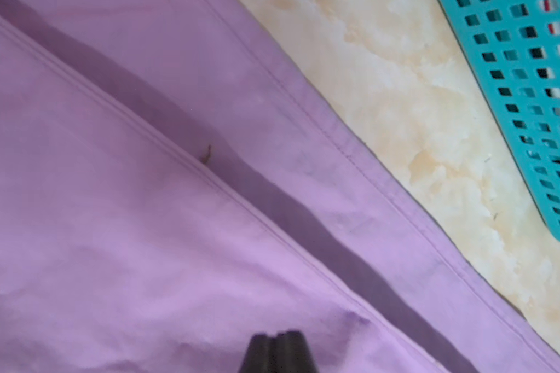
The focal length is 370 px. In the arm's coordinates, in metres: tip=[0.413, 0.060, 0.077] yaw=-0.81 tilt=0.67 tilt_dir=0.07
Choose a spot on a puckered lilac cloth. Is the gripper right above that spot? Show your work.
Puckered lilac cloth: pixel (27, 220)
Spot straight below the gripper: (206, 286)
Error right in the image: about -0.061 m
Error up in the image: about 0.029 m
Image right, in the arm's axes = (cos(yaw), sin(yaw)) = (cos(-0.81), sin(-0.81)) = (0.689, -0.724)
Image up, in the arm's axes = (-sin(yaw), cos(yaw)) = (0.724, 0.689)
Move = error right * image right + error up * image up = -0.061 * (0.689, -0.724) + 0.029 * (0.724, 0.689) = (-0.021, 0.064) m
Target = tip + move = (0.413, 0.060) + (-0.021, 0.064) = (0.392, 0.124) m
Distance to move = sqrt((-0.021)^2 + 0.064^2) = 0.067 m
Lined up (within 0.02 m)? 0.067 >= 0.02, so no
